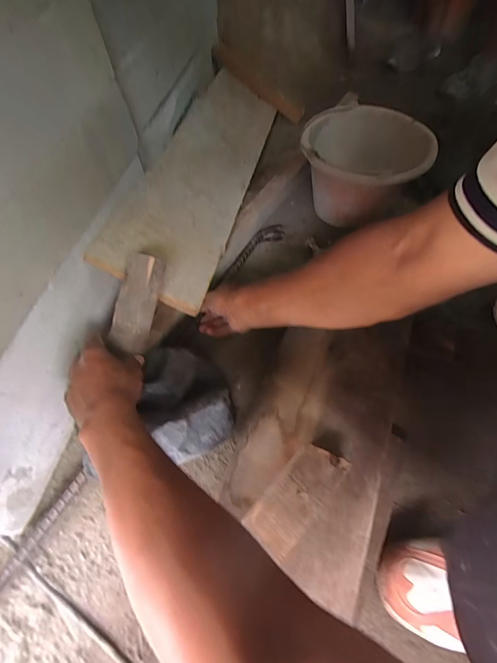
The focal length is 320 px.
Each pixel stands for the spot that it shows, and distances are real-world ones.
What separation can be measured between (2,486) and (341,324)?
460 mm

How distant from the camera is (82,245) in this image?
0.45 metres

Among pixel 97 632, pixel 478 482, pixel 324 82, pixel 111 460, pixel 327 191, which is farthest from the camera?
pixel 324 82

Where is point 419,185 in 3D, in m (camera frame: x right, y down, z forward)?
(0.359, -0.308, 0.670)

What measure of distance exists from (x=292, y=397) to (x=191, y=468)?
19.6cm

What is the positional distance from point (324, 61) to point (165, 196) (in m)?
0.81

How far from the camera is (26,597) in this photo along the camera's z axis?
41.4cm

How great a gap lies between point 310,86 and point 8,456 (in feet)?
4.10

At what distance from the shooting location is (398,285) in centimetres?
29.6

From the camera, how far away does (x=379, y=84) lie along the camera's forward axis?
3.559ft

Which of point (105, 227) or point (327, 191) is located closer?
point (105, 227)

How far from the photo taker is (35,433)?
0.43 meters

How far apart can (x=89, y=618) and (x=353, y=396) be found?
1.469ft

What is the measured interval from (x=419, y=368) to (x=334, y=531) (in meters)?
0.31

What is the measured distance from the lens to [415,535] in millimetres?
441

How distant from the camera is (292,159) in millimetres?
774

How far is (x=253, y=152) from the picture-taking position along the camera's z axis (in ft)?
2.48

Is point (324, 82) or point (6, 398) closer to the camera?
point (6, 398)

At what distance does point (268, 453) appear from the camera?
419 millimetres

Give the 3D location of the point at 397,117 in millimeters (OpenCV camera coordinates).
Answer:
(302, -436, 648)

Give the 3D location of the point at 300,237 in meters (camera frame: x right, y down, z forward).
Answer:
(0.119, -0.214, 0.723)

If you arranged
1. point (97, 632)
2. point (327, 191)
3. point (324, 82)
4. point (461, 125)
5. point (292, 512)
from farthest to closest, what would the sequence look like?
point (324, 82), point (461, 125), point (327, 191), point (97, 632), point (292, 512)

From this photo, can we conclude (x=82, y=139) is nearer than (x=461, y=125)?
Yes
